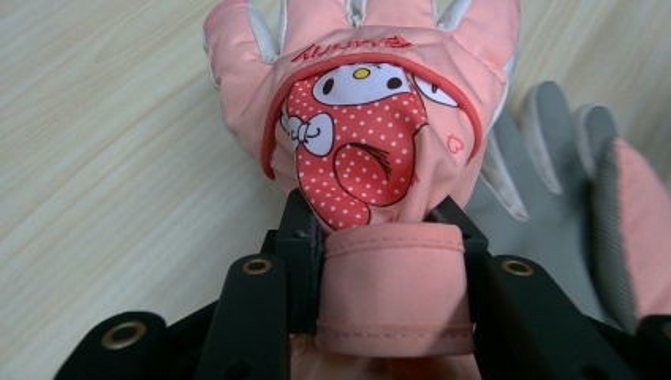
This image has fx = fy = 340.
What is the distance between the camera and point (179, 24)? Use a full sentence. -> The distance between the lens and point (179, 24) is 0.224 metres.
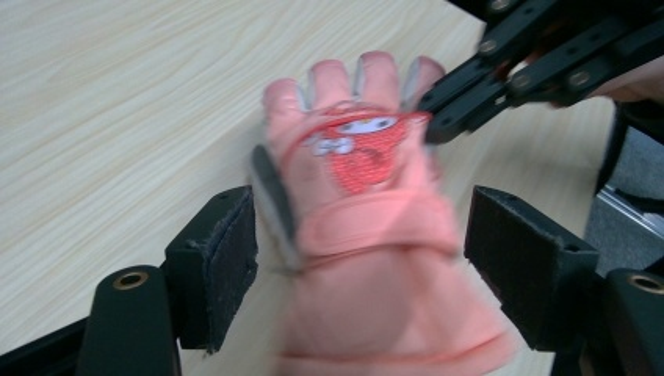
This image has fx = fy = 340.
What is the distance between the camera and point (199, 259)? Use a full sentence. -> The distance between the lens and point (199, 259) is 0.065 metres.
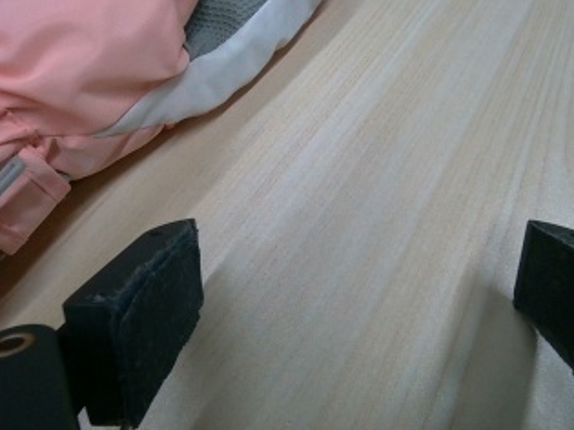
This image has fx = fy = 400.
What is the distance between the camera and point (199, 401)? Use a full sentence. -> The distance between the lens and point (199, 401) is 0.093 metres.
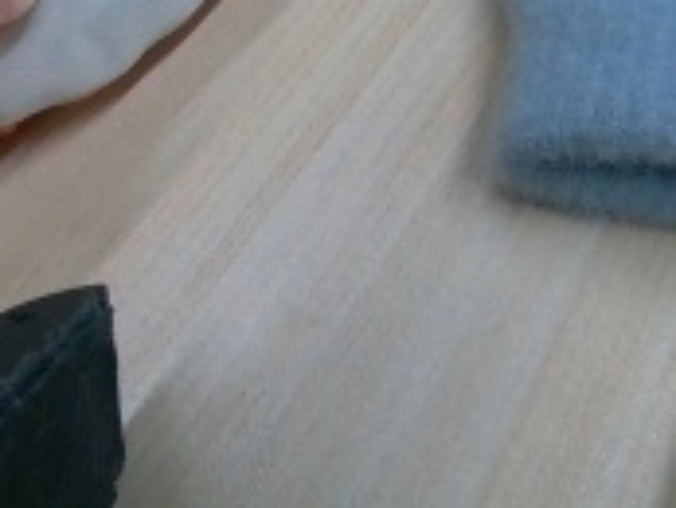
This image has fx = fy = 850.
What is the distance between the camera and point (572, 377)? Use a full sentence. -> The distance between the lens and point (572, 377) is 0.105 metres.
